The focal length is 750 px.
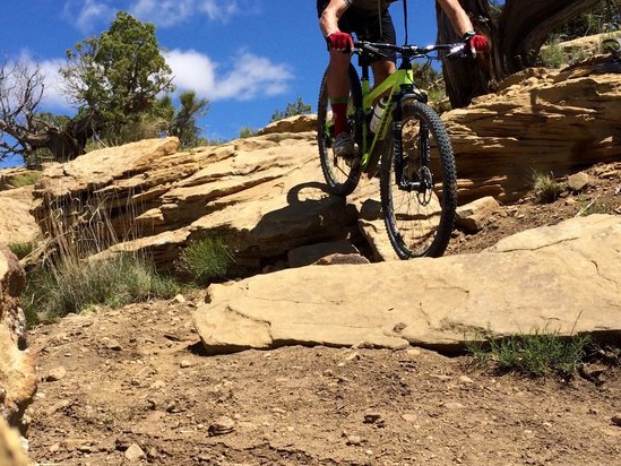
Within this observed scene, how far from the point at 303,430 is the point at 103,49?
19.3m

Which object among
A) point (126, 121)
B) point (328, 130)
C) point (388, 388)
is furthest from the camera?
point (126, 121)

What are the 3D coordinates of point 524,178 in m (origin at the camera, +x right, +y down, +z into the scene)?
(1.88, -0.48, 6.47)

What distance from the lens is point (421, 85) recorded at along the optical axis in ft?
46.3

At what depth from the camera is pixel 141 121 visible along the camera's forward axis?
19839 millimetres

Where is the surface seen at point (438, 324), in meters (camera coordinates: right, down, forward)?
(0.66, 0.47, 3.86)

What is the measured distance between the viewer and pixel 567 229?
173 inches

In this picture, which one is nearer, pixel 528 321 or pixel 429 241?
pixel 528 321

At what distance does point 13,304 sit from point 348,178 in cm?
394

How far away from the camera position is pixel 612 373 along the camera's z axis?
339 cm

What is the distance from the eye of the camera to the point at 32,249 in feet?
26.3

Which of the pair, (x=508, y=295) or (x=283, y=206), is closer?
(x=508, y=295)

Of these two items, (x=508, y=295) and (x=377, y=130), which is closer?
(x=508, y=295)

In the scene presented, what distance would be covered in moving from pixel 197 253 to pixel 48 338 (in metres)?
1.58

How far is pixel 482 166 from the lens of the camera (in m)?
6.57

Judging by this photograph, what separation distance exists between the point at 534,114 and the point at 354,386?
3852mm

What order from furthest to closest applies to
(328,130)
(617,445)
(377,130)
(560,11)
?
1. (560,11)
2. (328,130)
3. (377,130)
4. (617,445)

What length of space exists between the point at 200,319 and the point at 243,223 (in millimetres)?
1879

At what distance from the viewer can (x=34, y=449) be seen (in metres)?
3.13

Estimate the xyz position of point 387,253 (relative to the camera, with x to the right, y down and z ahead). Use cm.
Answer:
(58, 16, 556)

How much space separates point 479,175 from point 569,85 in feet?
3.68

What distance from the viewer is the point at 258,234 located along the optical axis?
6241 millimetres

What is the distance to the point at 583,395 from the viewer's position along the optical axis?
326 centimetres
